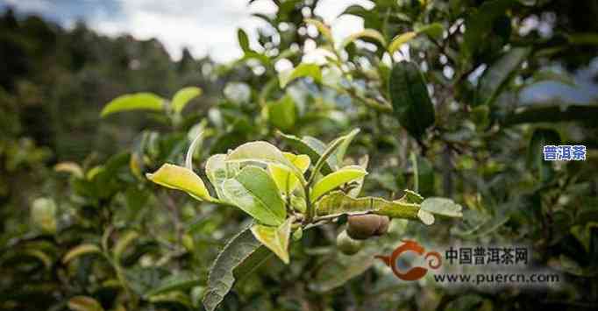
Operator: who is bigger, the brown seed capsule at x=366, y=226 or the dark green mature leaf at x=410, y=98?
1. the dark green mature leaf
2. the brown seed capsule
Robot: 1
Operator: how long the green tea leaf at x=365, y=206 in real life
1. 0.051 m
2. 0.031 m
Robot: 1
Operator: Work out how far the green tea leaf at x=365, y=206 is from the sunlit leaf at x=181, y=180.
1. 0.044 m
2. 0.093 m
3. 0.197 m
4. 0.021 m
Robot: 2
